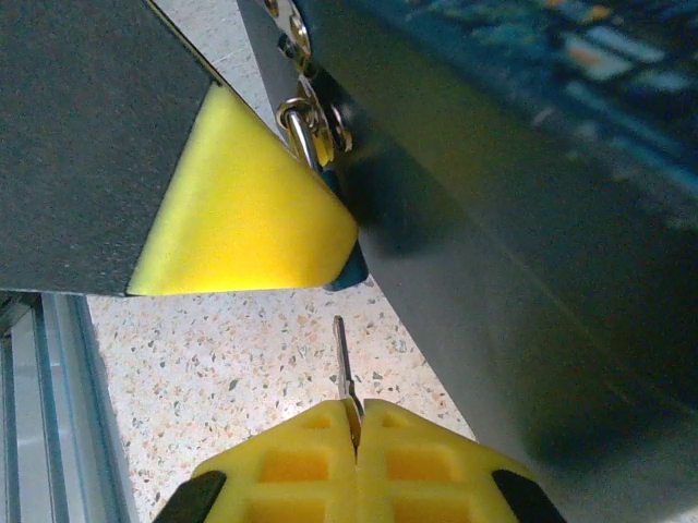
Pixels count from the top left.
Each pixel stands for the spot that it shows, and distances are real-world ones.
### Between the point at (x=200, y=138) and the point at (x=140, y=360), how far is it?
around 190 millimeters

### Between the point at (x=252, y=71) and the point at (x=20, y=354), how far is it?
around 239 millimeters

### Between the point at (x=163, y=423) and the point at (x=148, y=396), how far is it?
around 19 millimeters

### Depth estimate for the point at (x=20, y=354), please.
around 271 millimeters

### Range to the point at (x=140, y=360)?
around 216 millimeters

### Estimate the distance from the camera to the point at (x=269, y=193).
around 68 millimeters

